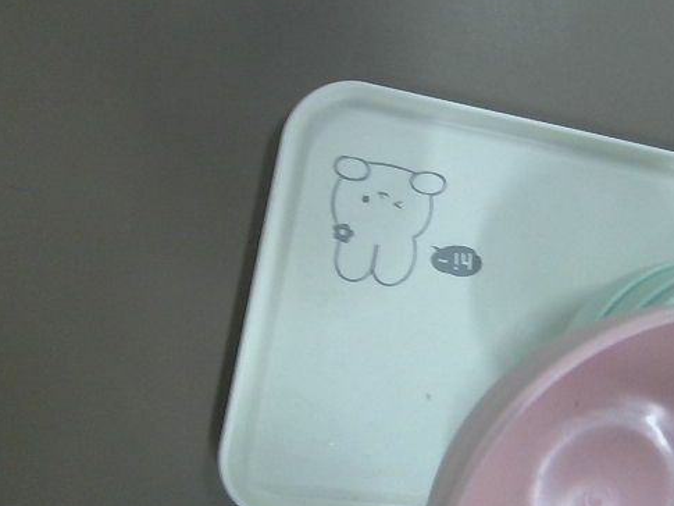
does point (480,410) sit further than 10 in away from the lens No
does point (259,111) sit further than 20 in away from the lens No
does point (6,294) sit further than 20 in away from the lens No
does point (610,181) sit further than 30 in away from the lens No
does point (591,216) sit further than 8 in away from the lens Yes
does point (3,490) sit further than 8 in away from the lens Yes
